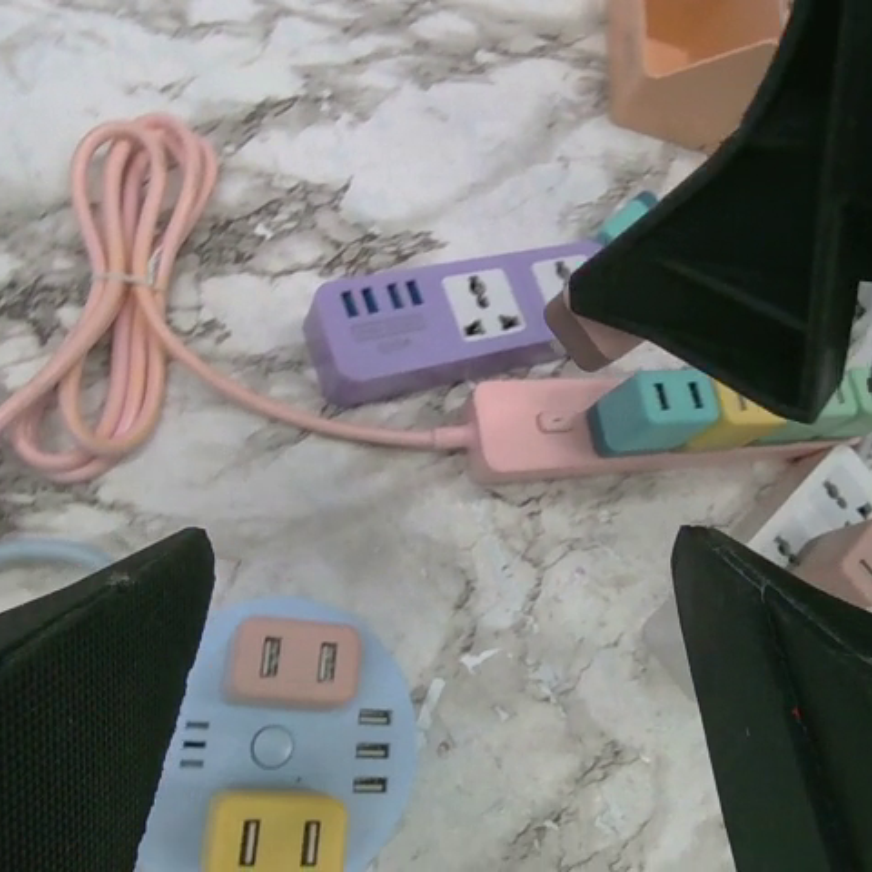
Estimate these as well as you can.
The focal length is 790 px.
If the picture were mirrored top-to-bottom, would the brownish-pink USB plug @ (856, 558) then sit nearer the bottom edge than the yellow plug @ (273, 827)?
yes
To help someone find the yellow plug @ (273, 827), should I tell them to look right of the brownish-pink USB plug @ (856, 558) in the image?
no
From which side should air be blown at the yellow plug @ (273, 827) to move it toward the photo's middle, left or right?
left
Seen from the wrist camera, if the arm fetches the brownish-pink USB plug @ (856, 558) and brings it back to the gripper's starting point, is the trip out a move to the left?
no
In pixel coordinates with the origin at the top-left and y increasing downward, which has the smaller y value: the brownish-pink USB plug @ (856, 558) or the yellow plug @ (273, 827)?
the brownish-pink USB plug
